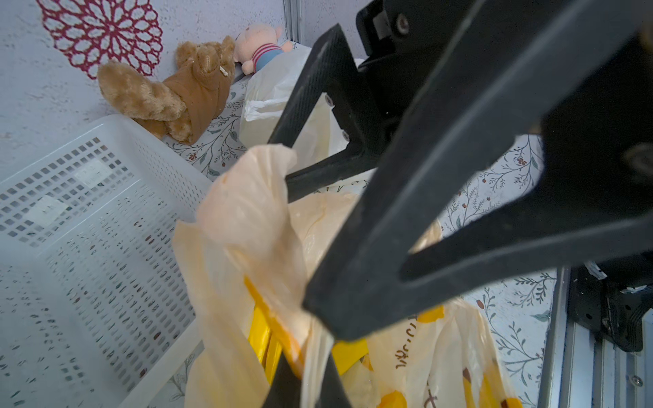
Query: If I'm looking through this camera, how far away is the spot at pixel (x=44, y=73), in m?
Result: 0.337m
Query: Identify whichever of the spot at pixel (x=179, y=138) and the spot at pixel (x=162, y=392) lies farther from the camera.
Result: The spot at pixel (x=179, y=138)
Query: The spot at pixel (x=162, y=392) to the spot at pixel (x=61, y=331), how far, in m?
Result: 0.158m
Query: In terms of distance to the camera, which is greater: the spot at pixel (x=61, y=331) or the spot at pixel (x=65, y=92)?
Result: The spot at pixel (x=65, y=92)
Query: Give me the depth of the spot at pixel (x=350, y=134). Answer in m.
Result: 0.130m
